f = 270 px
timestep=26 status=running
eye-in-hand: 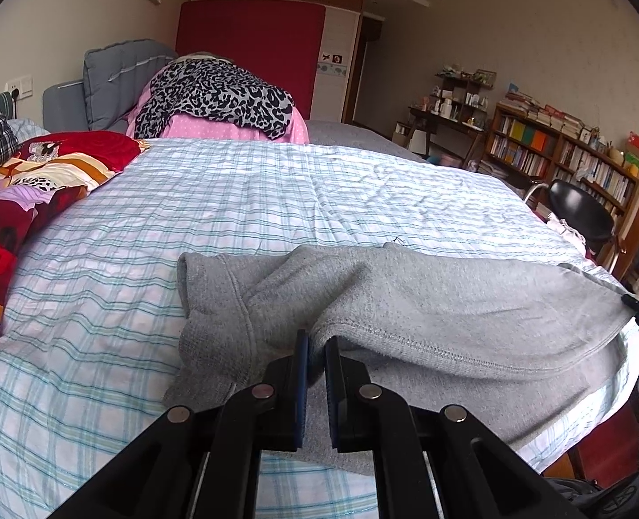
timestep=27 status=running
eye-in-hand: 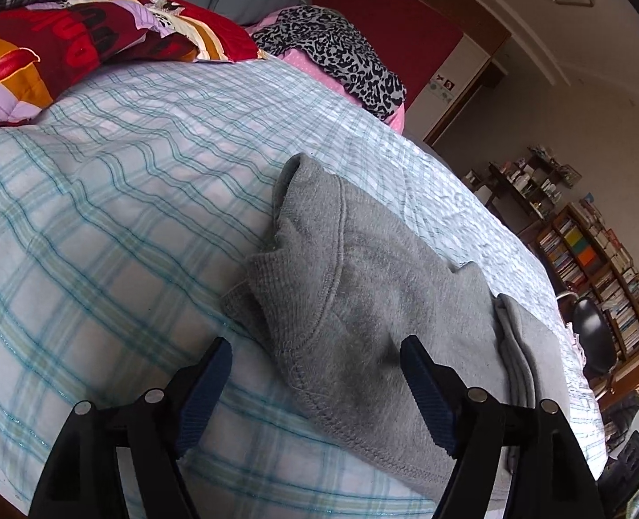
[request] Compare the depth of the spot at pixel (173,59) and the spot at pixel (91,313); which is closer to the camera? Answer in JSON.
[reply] {"result": "spot at pixel (91,313)"}
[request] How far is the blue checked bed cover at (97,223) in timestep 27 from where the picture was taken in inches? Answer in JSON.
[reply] {"result_in": 3.8}
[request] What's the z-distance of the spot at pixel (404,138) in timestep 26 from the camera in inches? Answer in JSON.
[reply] {"result_in": 137.5}
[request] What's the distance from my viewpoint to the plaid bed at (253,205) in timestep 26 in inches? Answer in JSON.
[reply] {"result_in": 16.9}
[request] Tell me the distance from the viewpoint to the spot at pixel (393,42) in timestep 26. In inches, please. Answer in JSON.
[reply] {"result_in": 148.0}
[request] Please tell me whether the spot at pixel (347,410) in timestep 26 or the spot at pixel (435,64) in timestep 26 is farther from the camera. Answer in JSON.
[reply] {"result": "spot at pixel (435,64) in timestep 26"}
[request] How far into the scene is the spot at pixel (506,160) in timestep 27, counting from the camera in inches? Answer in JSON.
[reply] {"result_in": 122.7}
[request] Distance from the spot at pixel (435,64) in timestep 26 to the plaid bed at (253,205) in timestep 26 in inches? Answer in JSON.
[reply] {"result_in": 162.1}
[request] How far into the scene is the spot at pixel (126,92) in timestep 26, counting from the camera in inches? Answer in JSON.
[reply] {"result_in": 39.3}
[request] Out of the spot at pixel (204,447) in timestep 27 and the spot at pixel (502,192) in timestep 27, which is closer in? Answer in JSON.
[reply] {"result": "spot at pixel (204,447) in timestep 27"}
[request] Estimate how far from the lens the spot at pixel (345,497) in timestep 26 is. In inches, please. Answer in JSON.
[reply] {"result_in": 4.9}
